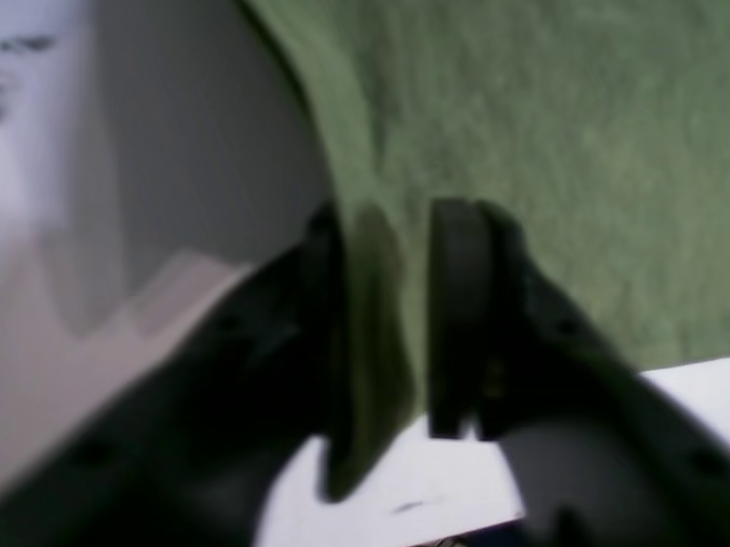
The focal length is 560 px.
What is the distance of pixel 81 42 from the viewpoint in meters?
0.094

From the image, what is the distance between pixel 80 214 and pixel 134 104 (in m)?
0.021

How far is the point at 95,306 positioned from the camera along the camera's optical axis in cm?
9.6

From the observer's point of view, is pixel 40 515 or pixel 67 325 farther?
pixel 67 325

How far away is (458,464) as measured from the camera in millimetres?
130

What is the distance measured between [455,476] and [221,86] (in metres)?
0.098

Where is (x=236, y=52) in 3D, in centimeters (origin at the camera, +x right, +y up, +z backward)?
(-2.3, 4.0, -10.3)

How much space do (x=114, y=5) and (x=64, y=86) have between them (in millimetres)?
16

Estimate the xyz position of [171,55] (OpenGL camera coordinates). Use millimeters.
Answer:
(-33, 38, -99)

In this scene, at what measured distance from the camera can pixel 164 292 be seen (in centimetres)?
10.0

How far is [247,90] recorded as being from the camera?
0.104 meters

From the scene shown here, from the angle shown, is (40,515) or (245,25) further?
(245,25)

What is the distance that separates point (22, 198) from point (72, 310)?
19 mm

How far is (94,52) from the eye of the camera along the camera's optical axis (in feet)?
0.310

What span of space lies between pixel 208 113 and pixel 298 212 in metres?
0.024

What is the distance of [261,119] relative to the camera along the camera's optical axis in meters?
0.105

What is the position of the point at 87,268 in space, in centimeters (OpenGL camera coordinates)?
(-4.6, 0.1, -9.5)

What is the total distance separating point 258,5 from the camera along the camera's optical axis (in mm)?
102

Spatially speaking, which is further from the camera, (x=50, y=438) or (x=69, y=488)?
(x=50, y=438)

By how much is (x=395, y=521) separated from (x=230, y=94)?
0.096 meters

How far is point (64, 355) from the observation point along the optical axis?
0.095 meters
